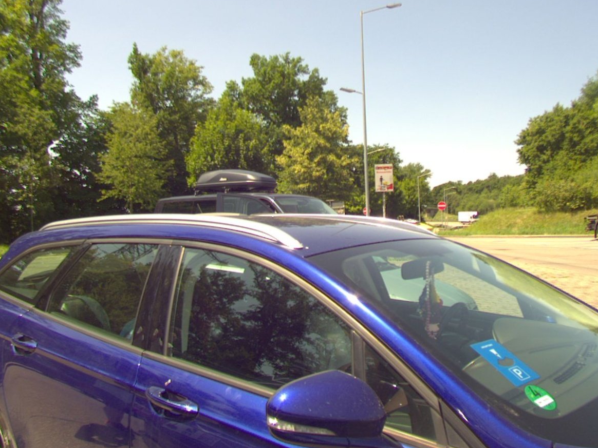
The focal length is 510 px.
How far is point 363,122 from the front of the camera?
27.1 m

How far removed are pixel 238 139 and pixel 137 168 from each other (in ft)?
24.6

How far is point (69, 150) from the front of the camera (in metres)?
38.6

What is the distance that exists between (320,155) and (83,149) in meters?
23.0

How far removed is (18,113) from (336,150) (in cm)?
1824

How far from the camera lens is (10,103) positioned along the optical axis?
30.6 metres

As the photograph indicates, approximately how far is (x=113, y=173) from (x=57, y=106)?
807 centimetres

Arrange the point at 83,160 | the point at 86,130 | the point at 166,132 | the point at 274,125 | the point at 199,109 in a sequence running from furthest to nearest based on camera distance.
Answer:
1. the point at 274,125
2. the point at 199,109
3. the point at 166,132
4. the point at 86,130
5. the point at 83,160

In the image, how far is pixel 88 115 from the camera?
139 feet

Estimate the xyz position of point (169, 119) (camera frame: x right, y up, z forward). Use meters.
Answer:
(-11.03, 8.64, 43.23)

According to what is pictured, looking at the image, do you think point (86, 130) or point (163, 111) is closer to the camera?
point (86, 130)

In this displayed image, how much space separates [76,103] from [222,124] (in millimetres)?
16151

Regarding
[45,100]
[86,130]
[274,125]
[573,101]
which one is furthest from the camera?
[274,125]

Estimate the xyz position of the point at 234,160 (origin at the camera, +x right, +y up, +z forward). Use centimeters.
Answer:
(-437, 418, 3431)

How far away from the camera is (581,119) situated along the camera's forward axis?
154 ft

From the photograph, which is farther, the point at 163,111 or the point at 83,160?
the point at 163,111

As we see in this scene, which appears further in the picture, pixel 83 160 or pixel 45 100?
pixel 83 160

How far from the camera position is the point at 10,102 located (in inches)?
1247

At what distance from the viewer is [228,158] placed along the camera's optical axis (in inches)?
1352

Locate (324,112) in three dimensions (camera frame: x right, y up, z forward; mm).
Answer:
(1240, 5356, 25231)

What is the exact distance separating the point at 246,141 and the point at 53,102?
44.9 feet

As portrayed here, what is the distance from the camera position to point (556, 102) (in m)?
48.3

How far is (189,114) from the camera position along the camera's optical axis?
50350 millimetres
